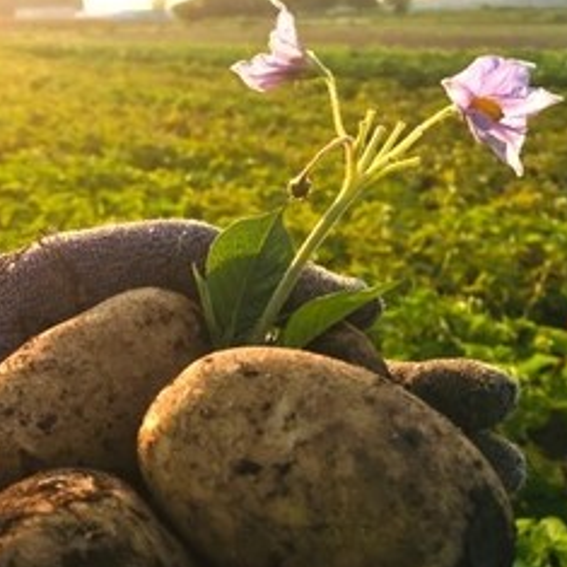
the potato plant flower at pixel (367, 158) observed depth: 644 mm
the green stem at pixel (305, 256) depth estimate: 629 mm
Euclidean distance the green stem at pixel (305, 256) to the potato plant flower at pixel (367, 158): 41 mm
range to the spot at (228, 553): 575 mm
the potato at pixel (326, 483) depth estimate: 569 mm
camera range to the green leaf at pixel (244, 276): 635 mm
